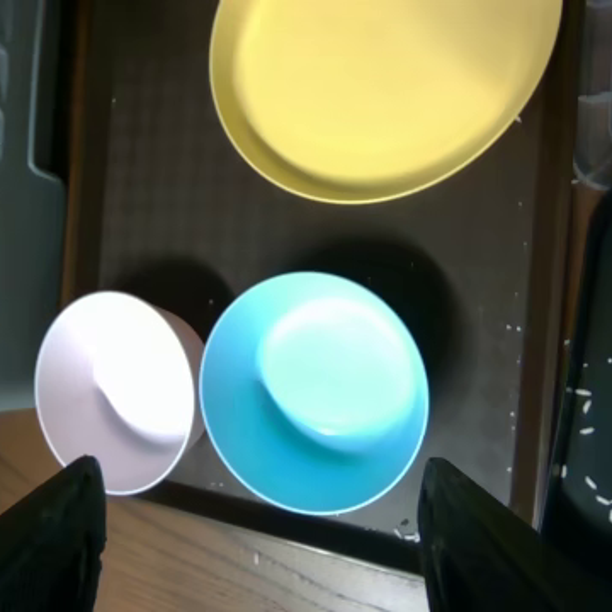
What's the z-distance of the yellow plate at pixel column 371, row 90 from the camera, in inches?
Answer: 12.0 in.
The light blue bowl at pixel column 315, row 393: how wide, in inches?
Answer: 4.8 in, roughly.
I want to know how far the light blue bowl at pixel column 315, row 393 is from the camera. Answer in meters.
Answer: About 0.317 m.
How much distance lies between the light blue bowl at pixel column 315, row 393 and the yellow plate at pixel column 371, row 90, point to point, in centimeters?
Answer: Close to 17.2 cm.
